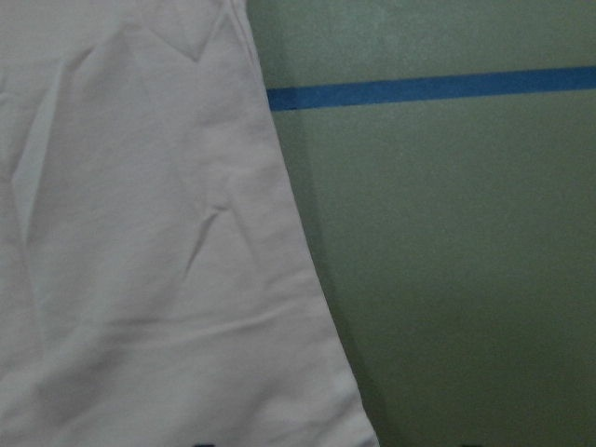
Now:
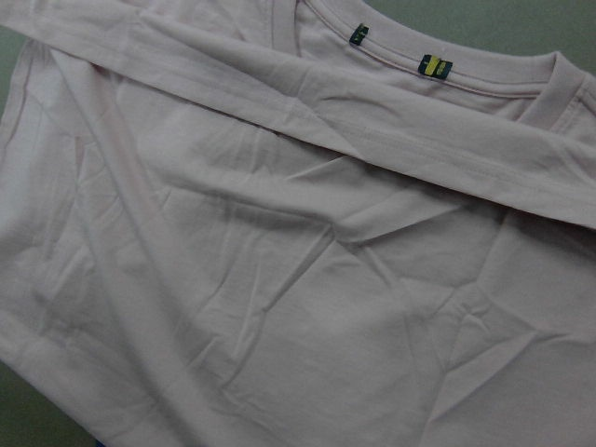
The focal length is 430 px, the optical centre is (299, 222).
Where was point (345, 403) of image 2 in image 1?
out of view
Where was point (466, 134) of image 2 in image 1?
out of view
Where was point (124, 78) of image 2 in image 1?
out of view
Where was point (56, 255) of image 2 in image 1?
out of view
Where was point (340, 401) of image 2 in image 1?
out of view
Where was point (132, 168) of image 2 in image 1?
out of view
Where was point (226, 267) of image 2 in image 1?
out of view
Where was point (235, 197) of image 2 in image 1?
out of view
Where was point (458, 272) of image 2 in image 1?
out of view
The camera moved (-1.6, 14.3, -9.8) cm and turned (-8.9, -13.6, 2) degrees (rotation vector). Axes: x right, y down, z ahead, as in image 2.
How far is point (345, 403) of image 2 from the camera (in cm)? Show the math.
Match in image 1: out of view, so can't triangulate
Estimated depth ≈ 26.6 cm
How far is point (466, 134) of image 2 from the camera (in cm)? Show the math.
Match in image 1: out of view, so can't triangulate
Estimated depth ≈ 24.9 cm
